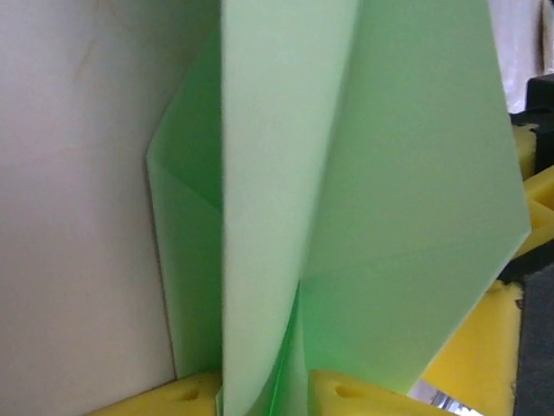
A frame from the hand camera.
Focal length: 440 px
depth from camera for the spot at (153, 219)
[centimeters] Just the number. 7.2
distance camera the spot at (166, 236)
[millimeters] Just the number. 72
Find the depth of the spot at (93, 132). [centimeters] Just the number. 6.1
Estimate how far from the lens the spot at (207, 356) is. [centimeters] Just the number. 8.5
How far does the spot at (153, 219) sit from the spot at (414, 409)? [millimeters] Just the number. 53
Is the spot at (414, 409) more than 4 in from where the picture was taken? Nope.
